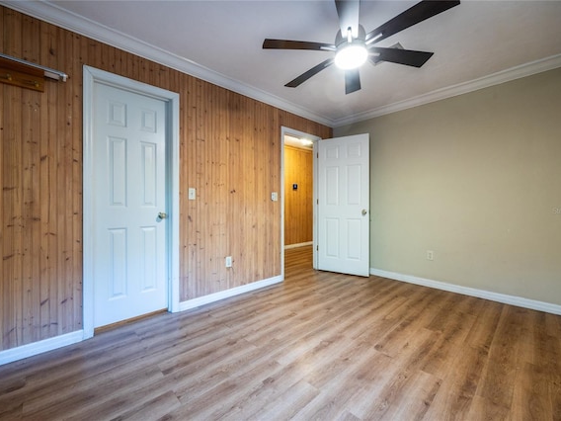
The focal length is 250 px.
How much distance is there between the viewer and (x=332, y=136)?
14.9ft

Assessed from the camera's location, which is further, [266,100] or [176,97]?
[266,100]

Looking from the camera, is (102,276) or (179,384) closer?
(179,384)

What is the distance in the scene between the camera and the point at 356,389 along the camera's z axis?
4.88ft

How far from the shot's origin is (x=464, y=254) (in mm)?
3150

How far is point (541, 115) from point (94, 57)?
4.34 meters

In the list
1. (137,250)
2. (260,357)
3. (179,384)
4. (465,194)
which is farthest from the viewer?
(465,194)

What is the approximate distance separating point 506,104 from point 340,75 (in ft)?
6.22

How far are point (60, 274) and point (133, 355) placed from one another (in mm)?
843

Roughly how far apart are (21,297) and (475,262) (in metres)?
4.42

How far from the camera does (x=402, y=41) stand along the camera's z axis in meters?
2.21

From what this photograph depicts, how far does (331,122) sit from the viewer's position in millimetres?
4381

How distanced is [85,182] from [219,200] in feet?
4.13

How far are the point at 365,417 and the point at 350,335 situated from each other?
2.69ft

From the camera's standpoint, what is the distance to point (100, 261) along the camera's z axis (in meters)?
2.08

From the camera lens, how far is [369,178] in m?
3.99

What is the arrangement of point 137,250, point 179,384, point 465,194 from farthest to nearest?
point 465,194, point 137,250, point 179,384

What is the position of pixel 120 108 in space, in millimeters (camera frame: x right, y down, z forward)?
(-1456, -931, 2187)

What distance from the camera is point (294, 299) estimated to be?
2.86 m

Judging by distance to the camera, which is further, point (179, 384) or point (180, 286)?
point (180, 286)

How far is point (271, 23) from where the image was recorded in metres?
1.97

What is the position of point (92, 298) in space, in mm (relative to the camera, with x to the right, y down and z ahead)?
(-1564, 731, 1984)

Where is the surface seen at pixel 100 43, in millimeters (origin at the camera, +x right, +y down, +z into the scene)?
(-1521, -1401, 2016)
